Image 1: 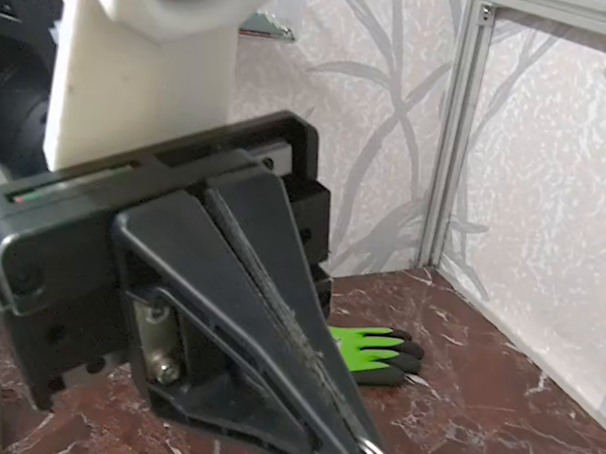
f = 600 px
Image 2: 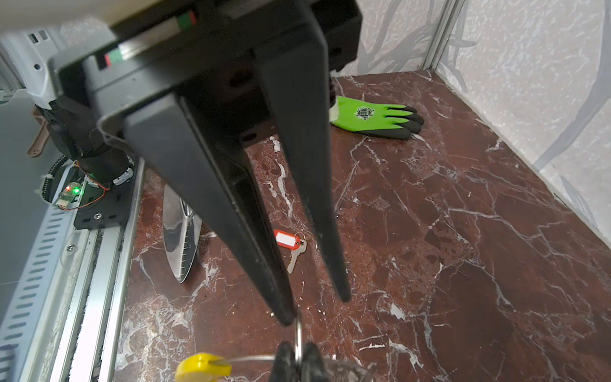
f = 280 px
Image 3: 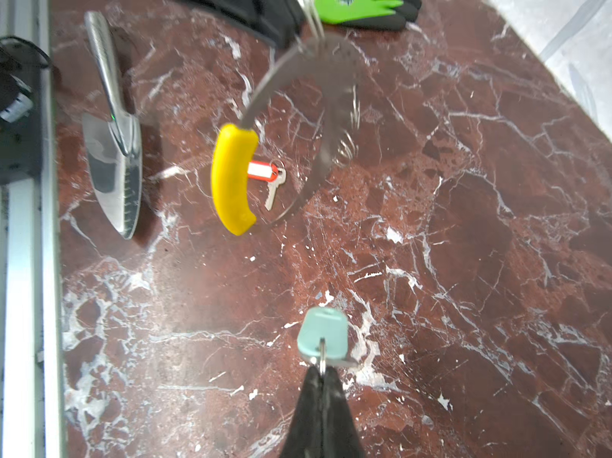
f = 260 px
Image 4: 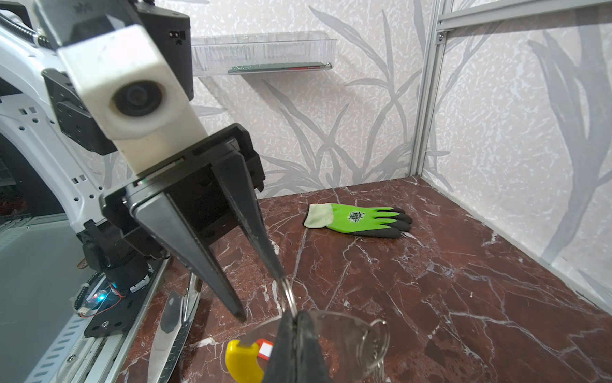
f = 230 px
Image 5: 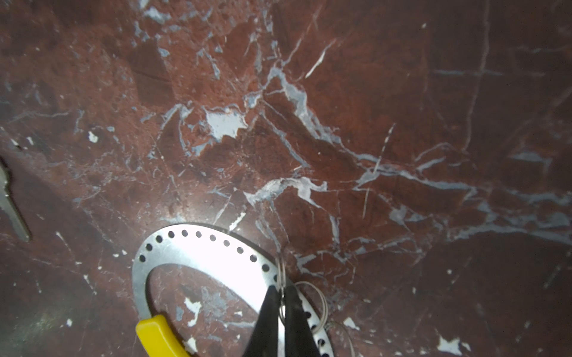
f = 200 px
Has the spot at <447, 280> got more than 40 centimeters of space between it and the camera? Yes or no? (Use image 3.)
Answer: No.
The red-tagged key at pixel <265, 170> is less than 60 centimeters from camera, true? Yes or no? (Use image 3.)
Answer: Yes.
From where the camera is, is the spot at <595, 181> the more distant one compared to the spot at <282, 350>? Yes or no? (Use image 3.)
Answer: Yes.
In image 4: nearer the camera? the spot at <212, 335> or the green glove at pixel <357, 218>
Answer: Closer: the spot at <212, 335>
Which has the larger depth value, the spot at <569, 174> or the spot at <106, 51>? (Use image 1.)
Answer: I think the spot at <569, 174>.
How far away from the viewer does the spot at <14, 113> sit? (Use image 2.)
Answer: 54.7 centimeters, roughly.
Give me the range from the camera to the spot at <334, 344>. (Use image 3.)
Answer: It's 10.7 centimeters away.
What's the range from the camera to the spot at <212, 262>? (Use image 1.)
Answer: Close to 14.4 centimeters.
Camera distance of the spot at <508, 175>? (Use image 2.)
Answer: The spot at <508, 175> sits about 54.3 centimeters away.
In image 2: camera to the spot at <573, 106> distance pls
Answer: I'd estimate 51.9 centimeters.
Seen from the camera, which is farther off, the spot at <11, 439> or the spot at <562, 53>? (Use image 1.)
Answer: Farther: the spot at <562, 53>
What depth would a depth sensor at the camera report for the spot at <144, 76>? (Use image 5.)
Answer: About 10.6 centimeters.
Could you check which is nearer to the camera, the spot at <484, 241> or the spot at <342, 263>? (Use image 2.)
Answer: The spot at <342, 263>, I think.
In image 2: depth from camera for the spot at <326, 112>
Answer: Its depth is about 8.4 centimeters.
